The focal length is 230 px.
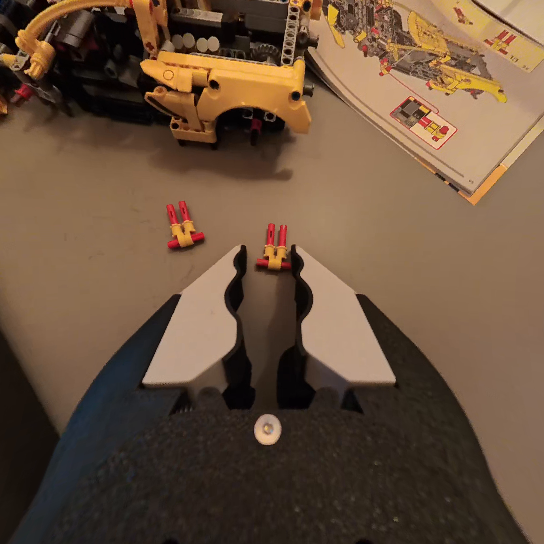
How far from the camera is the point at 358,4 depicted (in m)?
0.201

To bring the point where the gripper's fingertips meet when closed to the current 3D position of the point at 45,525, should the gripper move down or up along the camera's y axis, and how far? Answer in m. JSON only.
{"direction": "down", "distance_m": 0.060}

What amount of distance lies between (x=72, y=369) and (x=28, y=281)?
6.3cm

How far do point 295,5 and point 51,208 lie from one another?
215mm

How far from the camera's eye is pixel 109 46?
0.151 m

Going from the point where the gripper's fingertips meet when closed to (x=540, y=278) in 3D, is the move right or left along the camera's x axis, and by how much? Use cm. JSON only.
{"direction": "right", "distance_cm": 18.6}

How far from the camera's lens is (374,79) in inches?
7.76

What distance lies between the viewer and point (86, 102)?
167mm

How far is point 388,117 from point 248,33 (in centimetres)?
12.8

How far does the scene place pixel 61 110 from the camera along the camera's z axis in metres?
0.170

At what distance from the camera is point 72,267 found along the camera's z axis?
0.476ft

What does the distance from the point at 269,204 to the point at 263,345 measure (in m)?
0.097

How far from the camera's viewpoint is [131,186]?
0.162 meters

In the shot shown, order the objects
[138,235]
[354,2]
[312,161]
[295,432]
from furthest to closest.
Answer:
[354,2] → [312,161] → [138,235] → [295,432]

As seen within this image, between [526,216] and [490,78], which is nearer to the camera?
[526,216]

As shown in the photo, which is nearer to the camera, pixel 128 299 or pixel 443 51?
pixel 128 299

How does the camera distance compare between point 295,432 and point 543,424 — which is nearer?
point 295,432

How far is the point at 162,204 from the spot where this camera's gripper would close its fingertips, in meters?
0.083

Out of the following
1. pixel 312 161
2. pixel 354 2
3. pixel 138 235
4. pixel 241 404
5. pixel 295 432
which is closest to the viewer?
pixel 295 432

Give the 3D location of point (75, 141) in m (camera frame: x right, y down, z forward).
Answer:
(-0.146, -0.097, 0.170)

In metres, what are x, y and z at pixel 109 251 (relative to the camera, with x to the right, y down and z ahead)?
(-0.106, -0.013, 0.149)

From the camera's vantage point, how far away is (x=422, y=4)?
0.713ft

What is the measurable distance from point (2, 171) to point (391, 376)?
10.30 inches

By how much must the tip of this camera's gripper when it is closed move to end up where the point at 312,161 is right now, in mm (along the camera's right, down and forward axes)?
(32, -70, 23)

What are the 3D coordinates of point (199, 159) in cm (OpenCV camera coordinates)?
(-5.5, -8.5, 17.1)

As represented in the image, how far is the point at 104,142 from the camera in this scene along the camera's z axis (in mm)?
171

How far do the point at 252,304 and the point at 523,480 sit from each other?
178 mm
